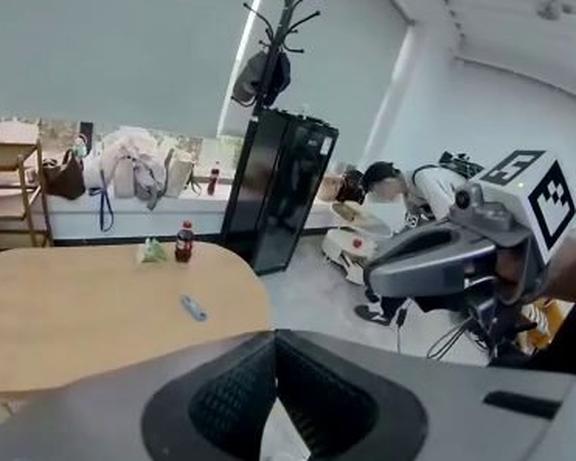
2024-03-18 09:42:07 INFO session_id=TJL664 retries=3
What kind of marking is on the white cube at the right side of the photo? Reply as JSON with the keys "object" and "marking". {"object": "white cube", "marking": "black and white square marker pattern"}
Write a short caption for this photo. Gripper view of a room with a wooden table
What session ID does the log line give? TJL664
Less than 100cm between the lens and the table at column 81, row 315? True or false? true
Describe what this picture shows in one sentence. A tilted wide-angle view past dark gripper jaws shows a room with a light wooden table, a tall black cabinet, a cluttered windowsill and a person in a dark cap bending over on the right.
